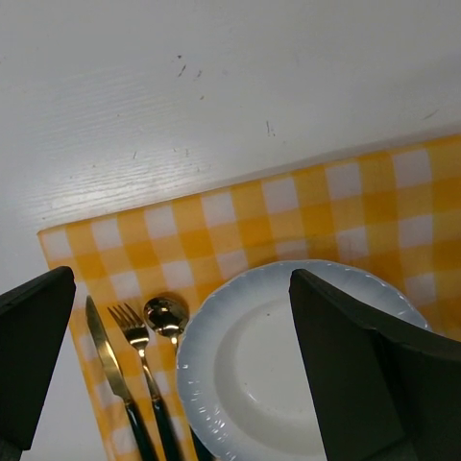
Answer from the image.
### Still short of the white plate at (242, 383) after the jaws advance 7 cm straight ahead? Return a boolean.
False

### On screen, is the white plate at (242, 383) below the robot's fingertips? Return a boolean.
True

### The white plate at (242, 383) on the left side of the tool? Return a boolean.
False

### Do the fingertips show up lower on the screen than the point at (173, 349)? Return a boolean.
False

